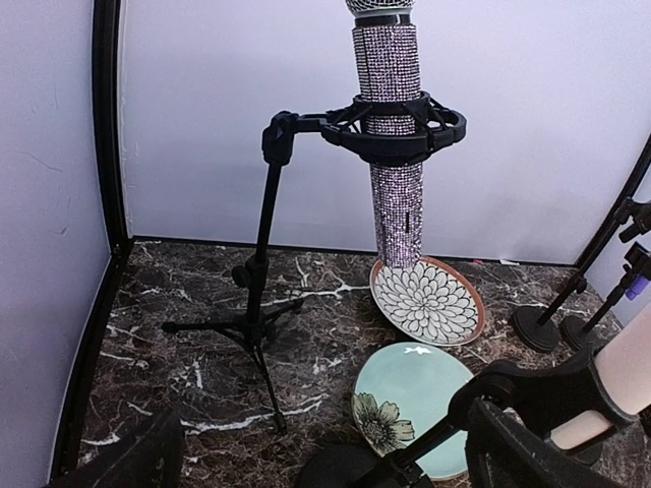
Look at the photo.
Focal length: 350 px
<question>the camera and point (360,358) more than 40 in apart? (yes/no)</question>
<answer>no</answer>
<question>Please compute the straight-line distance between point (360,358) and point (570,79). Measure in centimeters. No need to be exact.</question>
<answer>Around 64 cm, point to point.</answer>
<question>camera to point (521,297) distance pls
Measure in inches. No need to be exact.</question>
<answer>About 25 in.</answer>
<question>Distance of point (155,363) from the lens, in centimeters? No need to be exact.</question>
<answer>Point (155,363) sits about 38 cm away.</answer>
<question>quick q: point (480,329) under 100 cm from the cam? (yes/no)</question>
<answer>yes</answer>
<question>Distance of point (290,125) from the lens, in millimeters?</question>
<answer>Point (290,125) sits about 246 mm away.</answer>
